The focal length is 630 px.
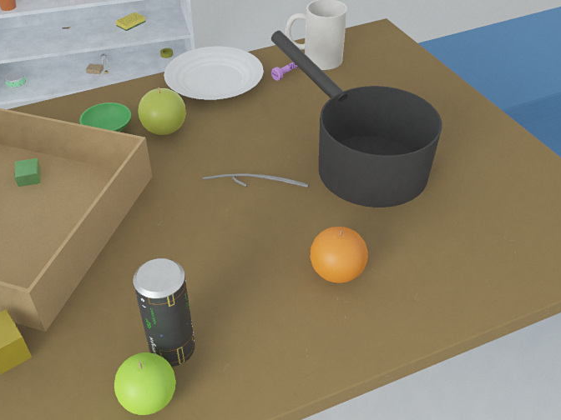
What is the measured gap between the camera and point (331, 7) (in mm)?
1161

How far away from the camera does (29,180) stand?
927 millimetres

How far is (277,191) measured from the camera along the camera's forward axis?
0.934 m

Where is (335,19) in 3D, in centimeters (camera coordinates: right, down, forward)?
(9.5, -33.2, 110.8)

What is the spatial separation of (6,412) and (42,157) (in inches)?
17.38

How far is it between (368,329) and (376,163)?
226 mm

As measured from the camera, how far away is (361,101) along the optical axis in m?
0.977

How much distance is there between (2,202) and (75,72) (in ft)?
6.540

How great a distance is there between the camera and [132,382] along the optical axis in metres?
0.639

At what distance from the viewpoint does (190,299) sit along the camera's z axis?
78.7 cm

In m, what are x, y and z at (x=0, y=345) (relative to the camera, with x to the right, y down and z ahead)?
(-0.310, 0.150, 0.683)

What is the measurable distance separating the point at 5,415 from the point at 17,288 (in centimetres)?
13.7

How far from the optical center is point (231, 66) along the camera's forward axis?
1.175 metres

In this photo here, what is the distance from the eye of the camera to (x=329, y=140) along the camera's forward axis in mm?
878

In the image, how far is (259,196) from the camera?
92.5cm

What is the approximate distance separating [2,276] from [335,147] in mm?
475

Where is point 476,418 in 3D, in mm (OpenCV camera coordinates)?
(488, 523, 1610)

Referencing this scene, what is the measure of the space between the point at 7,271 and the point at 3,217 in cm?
10.6
